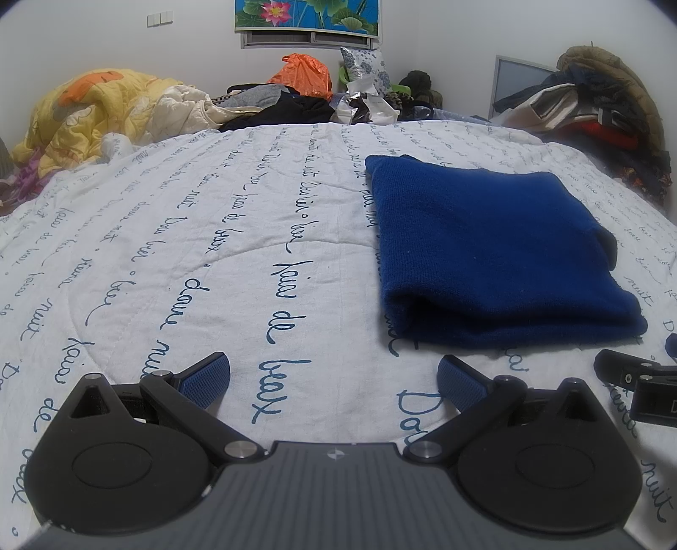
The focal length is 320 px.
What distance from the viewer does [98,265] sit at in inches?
8.47

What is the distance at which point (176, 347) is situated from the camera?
0.507 ft

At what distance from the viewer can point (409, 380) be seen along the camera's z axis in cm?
14.2

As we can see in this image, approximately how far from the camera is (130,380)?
13.3 centimetres

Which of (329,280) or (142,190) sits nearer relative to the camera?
(329,280)

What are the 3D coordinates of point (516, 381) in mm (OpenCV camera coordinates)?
(58, 31, 85)

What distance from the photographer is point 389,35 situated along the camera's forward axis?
2097 millimetres

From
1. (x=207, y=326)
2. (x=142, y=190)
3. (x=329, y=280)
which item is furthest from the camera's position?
(x=142, y=190)

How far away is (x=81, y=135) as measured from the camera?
545 millimetres

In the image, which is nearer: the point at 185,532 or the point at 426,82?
the point at 185,532

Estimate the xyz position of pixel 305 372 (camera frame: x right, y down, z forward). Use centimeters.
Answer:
(-1.3, 4.2, 14.6)

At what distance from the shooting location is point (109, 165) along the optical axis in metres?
0.45

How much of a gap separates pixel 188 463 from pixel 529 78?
256.3cm

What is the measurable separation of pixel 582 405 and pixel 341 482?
77mm

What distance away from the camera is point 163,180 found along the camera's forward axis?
37.6cm

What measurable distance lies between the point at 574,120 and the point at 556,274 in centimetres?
172.5

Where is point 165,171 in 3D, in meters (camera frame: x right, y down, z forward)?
(-0.258, -0.173, 0.414)

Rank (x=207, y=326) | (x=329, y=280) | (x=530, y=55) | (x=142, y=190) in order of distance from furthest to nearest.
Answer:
(x=530, y=55) > (x=142, y=190) > (x=329, y=280) > (x=207, y=326)

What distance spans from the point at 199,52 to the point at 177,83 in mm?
1313

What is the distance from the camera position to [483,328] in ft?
0.50

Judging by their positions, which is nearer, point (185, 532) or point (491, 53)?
point (185, 532)

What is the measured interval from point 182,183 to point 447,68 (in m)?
2.81

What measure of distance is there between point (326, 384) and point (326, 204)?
19.5 centimetres
